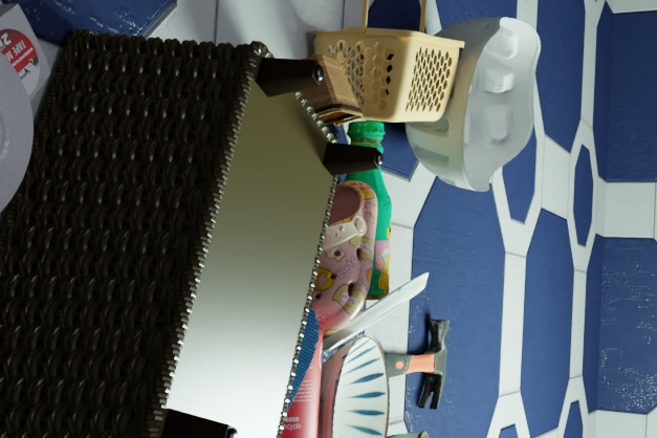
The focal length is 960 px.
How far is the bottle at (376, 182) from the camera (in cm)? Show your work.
Edge pixels: (362, 121), (377, 299)
Physical size ≈ 21.1 cm
Apparent size = √((377 − 362)² + (299 − 121)²) = 179 px
Depth = focal length × physical size ÷ apparent size = 960 × 21.1 ÷ 179 = 113.2 cm
